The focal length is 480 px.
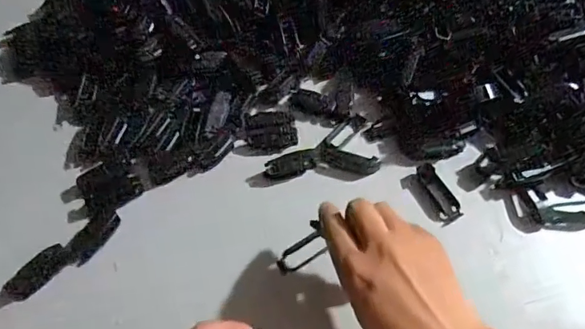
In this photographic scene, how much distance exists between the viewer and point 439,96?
1.489ft

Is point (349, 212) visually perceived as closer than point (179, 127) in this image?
Yes

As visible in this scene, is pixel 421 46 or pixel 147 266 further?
pixel 421 46

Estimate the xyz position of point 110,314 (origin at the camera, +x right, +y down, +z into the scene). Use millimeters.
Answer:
(-148, 121, 388)

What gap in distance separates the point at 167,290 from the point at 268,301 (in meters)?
0.096

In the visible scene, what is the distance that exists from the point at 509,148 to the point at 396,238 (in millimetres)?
196

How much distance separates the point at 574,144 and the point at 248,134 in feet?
0.974

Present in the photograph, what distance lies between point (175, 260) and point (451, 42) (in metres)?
0.329

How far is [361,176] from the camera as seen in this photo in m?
0.437

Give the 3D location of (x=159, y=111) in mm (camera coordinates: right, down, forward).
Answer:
(-126, -50, 451)

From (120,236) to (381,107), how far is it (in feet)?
0.875

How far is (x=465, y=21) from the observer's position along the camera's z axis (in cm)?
46.3

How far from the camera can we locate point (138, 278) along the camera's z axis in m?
0.406

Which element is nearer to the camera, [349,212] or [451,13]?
[349,212]

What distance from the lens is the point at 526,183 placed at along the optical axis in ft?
1.418

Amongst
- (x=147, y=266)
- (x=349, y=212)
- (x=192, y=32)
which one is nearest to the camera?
(x=349, y=212)

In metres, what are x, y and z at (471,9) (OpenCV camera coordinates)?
(0.175, -0.151, 0.468)

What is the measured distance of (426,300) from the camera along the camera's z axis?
0.291m

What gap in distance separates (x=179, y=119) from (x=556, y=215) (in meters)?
0.348

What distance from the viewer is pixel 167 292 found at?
0.418 meters

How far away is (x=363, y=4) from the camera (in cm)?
48.0

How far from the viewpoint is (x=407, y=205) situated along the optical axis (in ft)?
1.403

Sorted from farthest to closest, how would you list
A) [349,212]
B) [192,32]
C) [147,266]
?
[192,32], [147,266], [349,212]
